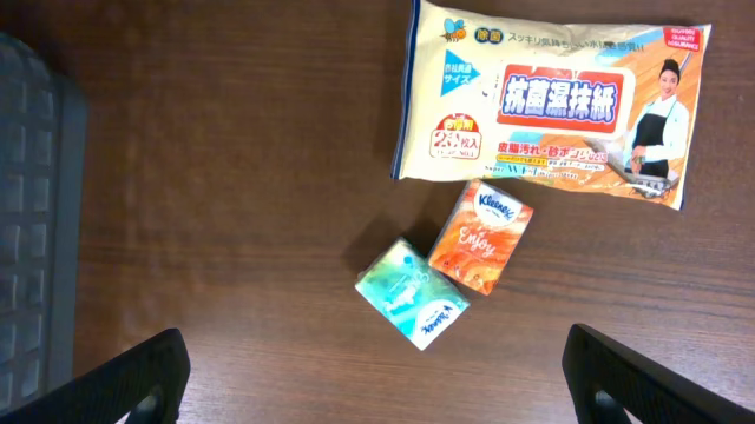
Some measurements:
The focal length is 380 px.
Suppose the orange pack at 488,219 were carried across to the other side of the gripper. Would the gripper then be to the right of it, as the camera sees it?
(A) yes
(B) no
(A) yes
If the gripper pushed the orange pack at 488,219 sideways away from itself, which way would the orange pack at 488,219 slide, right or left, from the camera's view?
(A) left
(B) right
(B) right
